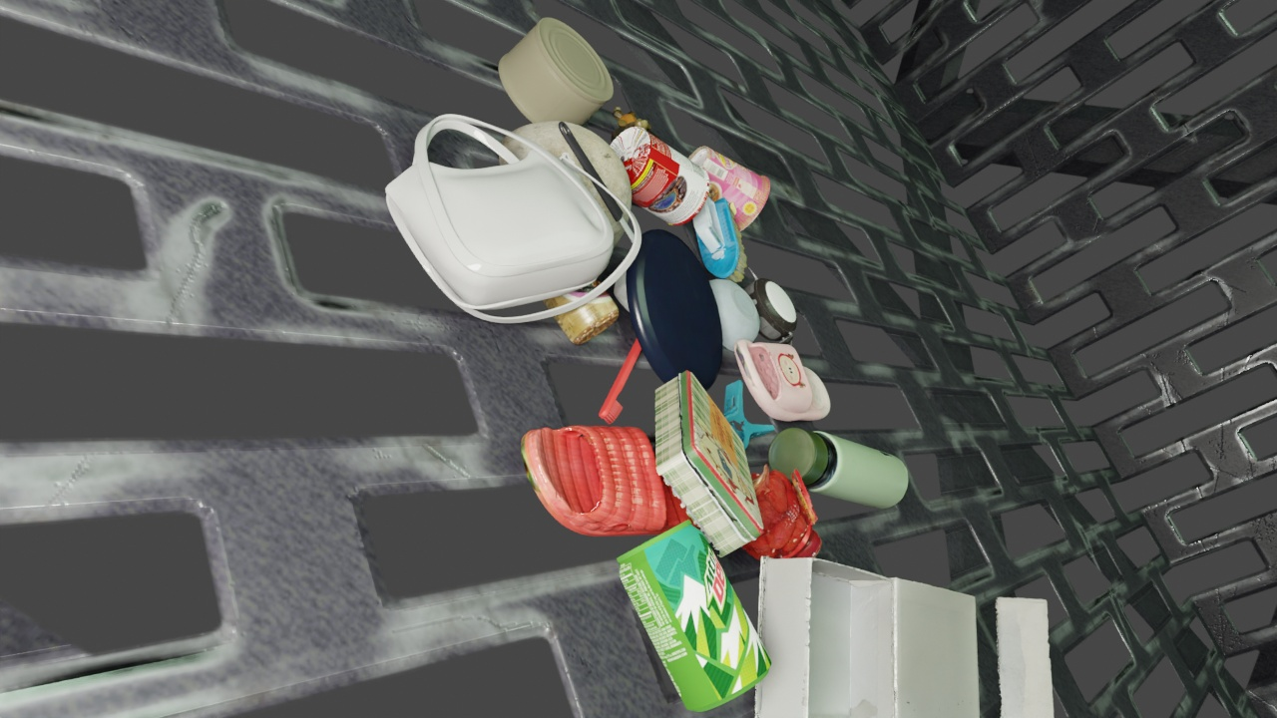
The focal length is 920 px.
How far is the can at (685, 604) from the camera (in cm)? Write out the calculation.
Edges: (653, 537), (735, 698)
Physical size ≈ 15.7 cm
Size in the image = √((735 - 653)² + (698 - 537)²) = 181 px
Depth = focal length × physical size / size in the image = 920 × 15.7 / 181 = 79.8 cm
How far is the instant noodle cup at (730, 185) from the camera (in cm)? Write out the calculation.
Edges: (700, 146), (753, 222)
Physical size ≈ 13.5 cm
Size in the image = √((753 - 700)² + (222 - 146)²) = 93 px
Depth = focal length × physical size / size in the image = 920 × 13.5 / 93 = 133.5 cm
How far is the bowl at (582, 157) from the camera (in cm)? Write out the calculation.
Edges: (506, 137), (622, 238)
Physical size ≈ 17.5 cm
Size in the image = √((622 - 506)² + (238 - 137)²) = 154 px
Depth = focal length × physical size / size in the image = 920 × 17.5 / 154 = 104.5 cm
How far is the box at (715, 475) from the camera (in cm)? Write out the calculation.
Edges: (655, 389), (758, 536)
Physical size ≈ 17.7 cm
Size in the image = √((758 - 655)² + (536 - 389)²) = 179 px
Depth = focal length × physical size / size in the image = 920 × 17.7 / 179 = 91.0 cm
